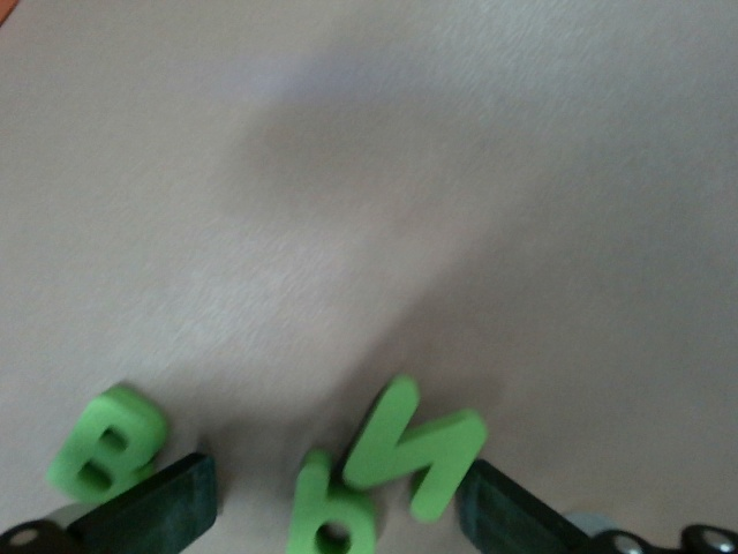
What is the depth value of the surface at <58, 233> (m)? About 0.123 metres
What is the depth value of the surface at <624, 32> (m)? About 0.114 metres
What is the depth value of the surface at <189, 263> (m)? About 0.123 metres
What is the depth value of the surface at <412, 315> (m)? About 0.123 metres
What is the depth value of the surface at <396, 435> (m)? About 0.119 metres
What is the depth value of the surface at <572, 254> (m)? About 0.120 metres
